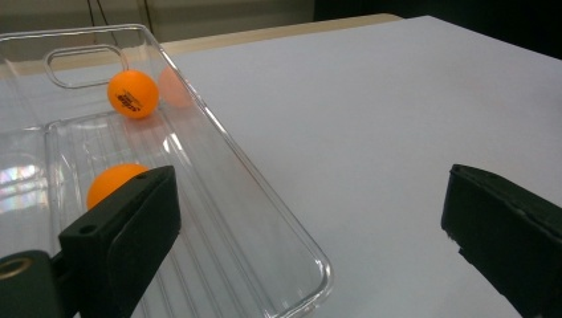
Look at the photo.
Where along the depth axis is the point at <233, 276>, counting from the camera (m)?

Roughly 0.161 m.

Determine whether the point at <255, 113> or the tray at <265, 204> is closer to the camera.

The tray at <265, 204>.

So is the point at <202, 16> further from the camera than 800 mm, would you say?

Yes.

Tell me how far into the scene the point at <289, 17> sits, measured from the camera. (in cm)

Roughly 150.8 cm.

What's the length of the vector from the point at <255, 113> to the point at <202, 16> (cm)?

Roughly 138.8 cm.

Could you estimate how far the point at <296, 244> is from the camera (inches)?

Roughly 7.1 in.

